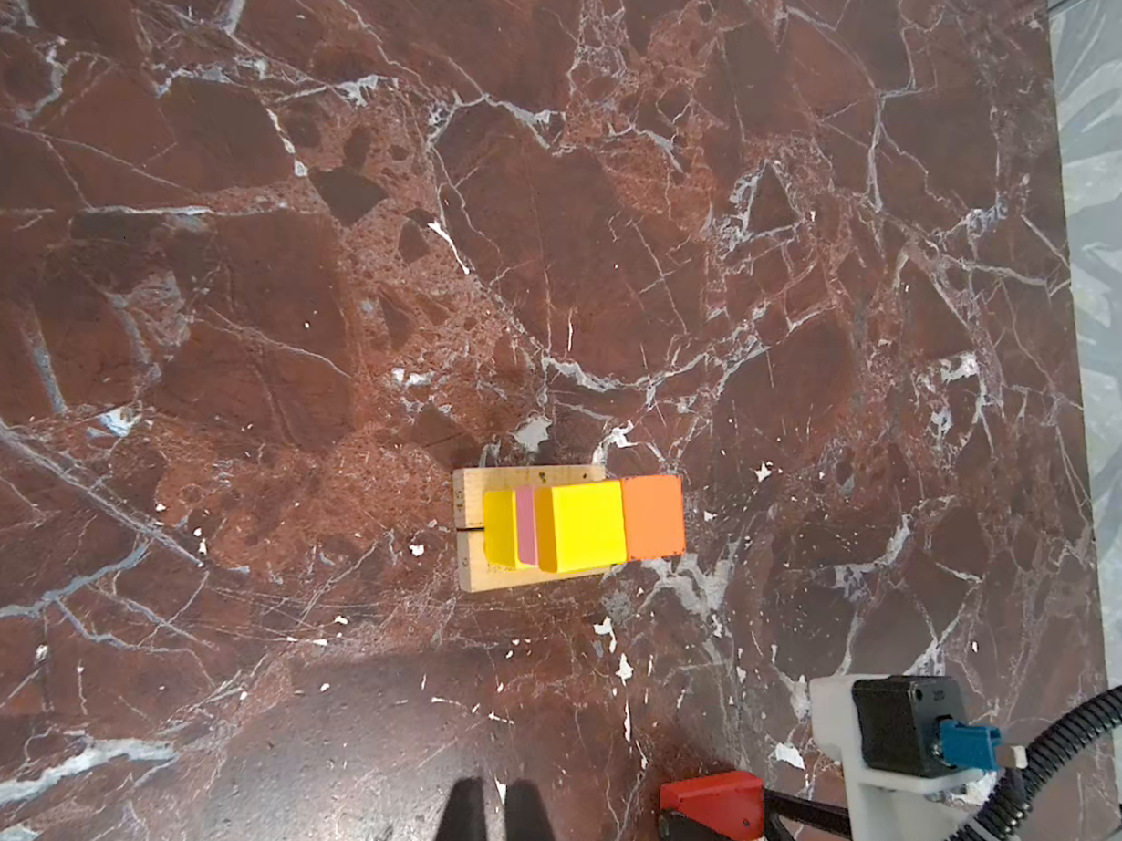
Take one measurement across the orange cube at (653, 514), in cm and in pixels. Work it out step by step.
True span: about 3.0 cm
Edge pixels: (650, 475), (658, 558)
Span in pixels = sqrt((658 - 650)^2 + (558 - 475)^2) = 83 px
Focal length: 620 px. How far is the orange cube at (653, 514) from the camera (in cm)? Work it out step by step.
Depth = focal length * true span / span in pixels = 620 * 3.0 / 83 = 22.4 cm
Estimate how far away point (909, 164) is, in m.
0.452
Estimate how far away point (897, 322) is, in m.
0.436
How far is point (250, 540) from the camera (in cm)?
24.4
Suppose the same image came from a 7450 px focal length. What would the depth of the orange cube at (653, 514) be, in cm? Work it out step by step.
Depth = focal length * true span / span in pixels = 7450 * 3.0 / 83 = 269.3 cm
